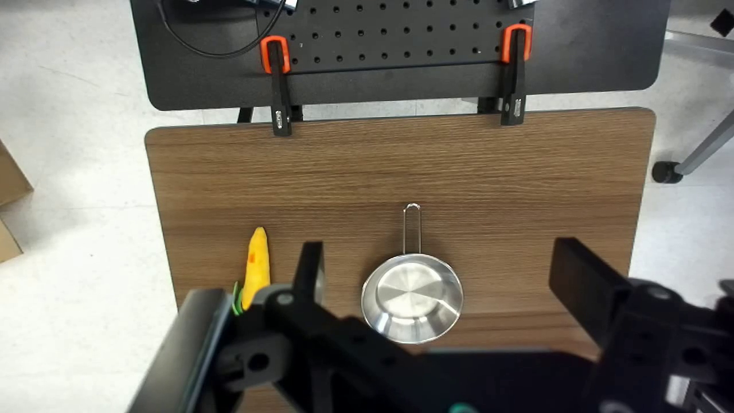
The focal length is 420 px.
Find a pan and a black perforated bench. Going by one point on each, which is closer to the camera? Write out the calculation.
Pan: pixel (412, 296), depth ~ 58.1 cm
Black perforated bench: pixel (389, 35), depth ~ 45.5 cm
Compare the depths: 45.5 < 58.1
Closer: black perforated bench
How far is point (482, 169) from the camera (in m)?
0.521
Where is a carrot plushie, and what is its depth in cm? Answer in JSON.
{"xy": [257, 267], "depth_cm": 52.0}
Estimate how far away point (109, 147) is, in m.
1.232
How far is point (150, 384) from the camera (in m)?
0.086
